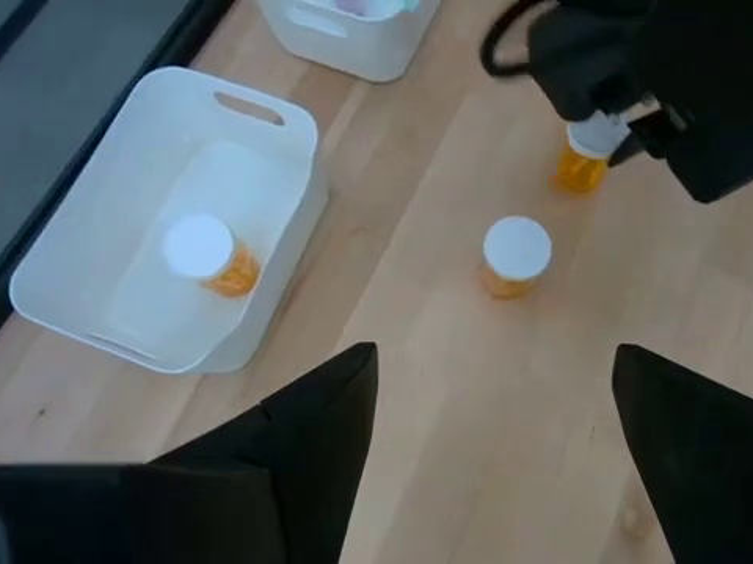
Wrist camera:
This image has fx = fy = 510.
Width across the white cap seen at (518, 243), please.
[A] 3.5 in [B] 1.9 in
B
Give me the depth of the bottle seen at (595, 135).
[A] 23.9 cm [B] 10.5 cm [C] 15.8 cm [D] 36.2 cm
D
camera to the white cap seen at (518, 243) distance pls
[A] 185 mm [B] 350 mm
B
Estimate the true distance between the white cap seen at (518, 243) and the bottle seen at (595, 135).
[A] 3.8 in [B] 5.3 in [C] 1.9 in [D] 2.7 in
A
